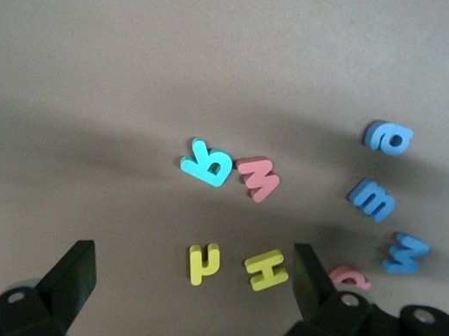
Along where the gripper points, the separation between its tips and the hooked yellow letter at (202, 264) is 10.2 centimetres.
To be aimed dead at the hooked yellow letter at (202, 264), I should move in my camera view down.
